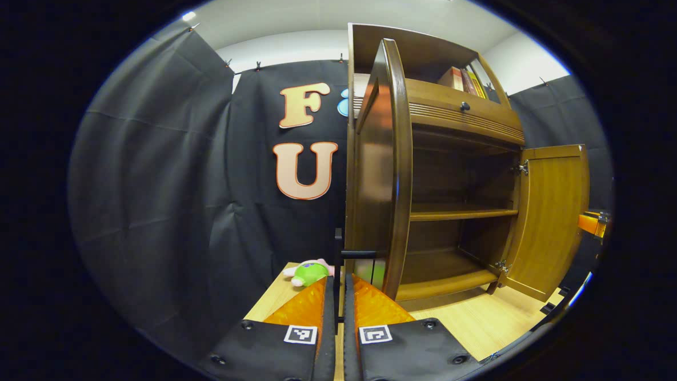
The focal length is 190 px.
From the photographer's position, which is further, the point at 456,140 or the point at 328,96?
the point at 328,96

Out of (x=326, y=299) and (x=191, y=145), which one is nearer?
(x=326, y=299)

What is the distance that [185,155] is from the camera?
0.559 metres

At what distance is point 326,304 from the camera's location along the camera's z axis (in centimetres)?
8.6

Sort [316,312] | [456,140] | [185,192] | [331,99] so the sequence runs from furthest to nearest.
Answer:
[331,99] > [185,192] > [456,140] > [316,312]

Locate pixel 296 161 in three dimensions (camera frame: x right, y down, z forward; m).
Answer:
(-0.213, -0.168, 0.895)

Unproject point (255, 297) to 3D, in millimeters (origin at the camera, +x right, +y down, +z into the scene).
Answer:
(-487, 713, 823)

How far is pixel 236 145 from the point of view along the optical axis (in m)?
0.853

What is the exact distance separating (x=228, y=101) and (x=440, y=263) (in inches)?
58.12

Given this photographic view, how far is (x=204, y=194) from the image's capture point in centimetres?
67.1

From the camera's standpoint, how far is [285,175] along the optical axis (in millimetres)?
905

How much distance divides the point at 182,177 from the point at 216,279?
554 mm

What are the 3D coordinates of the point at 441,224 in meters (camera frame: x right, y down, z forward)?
(0.478, 0.175, 0.736)

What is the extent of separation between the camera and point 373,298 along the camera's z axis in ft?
0.300

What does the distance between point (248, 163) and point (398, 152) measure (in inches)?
37.15

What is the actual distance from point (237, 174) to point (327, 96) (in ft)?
2.234

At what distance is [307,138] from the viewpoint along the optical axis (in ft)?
2.928

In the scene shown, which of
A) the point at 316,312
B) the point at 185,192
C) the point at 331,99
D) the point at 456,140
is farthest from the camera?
the point at 331,99

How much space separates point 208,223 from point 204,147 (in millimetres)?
405

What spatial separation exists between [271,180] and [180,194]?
1.579 feet

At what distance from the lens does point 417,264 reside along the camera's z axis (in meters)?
0.662

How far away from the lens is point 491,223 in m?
0.525

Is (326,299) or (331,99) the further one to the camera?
(331,99)
